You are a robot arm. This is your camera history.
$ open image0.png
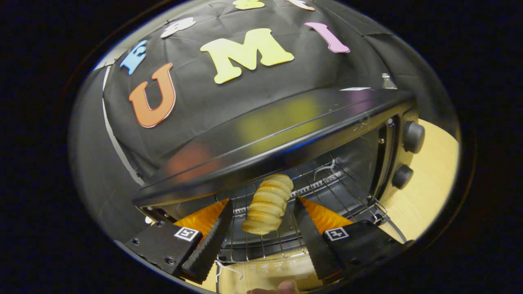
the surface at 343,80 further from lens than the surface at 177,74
yes

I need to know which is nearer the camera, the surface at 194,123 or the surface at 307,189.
the surface at 307,189

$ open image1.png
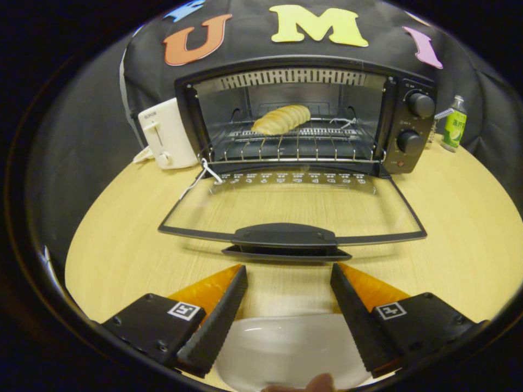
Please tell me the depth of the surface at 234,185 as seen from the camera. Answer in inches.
9.9 inches

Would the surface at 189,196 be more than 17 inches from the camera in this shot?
no

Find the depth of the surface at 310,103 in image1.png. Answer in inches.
13.3 inches

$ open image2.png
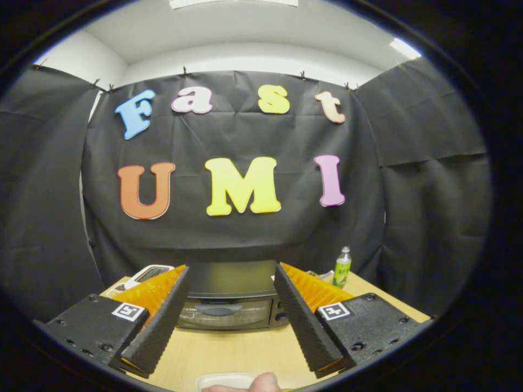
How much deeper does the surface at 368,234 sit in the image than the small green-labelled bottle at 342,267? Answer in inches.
14.5 inches

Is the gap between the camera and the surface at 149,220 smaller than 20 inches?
no

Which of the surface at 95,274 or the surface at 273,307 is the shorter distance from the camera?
the surface at 273,307

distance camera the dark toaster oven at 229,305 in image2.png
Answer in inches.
12.7 inches

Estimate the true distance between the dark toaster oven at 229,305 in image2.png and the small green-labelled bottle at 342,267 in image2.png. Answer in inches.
17.5 inches

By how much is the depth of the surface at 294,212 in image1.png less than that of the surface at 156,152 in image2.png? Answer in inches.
22.8 inches

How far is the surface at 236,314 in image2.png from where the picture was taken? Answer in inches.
13.3 inches

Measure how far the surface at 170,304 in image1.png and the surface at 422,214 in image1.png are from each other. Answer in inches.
10.5 inches

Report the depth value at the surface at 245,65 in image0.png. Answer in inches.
16.2 inches

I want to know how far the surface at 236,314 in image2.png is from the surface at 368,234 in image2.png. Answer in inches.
36.7 inches

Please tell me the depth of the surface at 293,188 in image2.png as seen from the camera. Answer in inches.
34.9 inches

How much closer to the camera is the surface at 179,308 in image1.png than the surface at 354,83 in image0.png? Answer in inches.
15.1 inches

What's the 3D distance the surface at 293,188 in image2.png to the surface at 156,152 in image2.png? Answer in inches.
28.8 inches

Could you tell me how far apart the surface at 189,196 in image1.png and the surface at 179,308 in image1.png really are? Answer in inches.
7.6 inches

